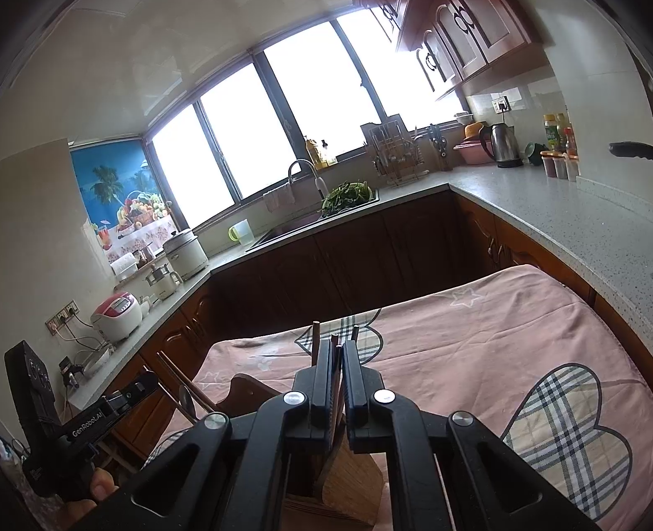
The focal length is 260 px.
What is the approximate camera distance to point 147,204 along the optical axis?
1865 millimetres

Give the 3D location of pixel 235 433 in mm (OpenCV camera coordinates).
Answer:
(-27, 48, 59)

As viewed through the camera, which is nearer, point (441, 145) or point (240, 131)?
point (441, 145)

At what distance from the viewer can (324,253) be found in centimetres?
132.7

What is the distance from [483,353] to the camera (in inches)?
11.68

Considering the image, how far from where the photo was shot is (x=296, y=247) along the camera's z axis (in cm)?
133.4

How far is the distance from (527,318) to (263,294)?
54.38 inches

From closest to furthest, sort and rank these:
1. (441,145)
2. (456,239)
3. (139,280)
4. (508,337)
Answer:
(508,337) → (456,239) → (441,145) → (139,280)

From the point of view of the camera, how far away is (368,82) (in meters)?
1.533

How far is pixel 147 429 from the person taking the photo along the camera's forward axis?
2.429 ft

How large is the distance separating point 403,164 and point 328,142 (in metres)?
0.650

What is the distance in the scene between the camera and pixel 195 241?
163.4 centimetres

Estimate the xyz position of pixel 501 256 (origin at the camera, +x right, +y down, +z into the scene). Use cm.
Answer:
(56.5, -3.6, 69.1)

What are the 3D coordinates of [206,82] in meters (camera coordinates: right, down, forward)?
(-1.042, -1.606, 1.625)

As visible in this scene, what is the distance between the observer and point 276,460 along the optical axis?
0.046 meters

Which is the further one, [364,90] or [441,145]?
[364,90]

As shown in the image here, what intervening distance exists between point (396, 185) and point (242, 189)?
1.314 metres

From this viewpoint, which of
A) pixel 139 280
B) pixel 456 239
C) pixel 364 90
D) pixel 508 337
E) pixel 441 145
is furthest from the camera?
pixel 364 90

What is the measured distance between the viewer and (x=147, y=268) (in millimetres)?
1538

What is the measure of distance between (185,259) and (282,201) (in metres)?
0.794

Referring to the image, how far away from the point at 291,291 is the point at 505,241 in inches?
44.45

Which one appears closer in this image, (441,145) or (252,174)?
(441,145)

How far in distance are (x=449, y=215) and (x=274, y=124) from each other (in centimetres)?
149.7
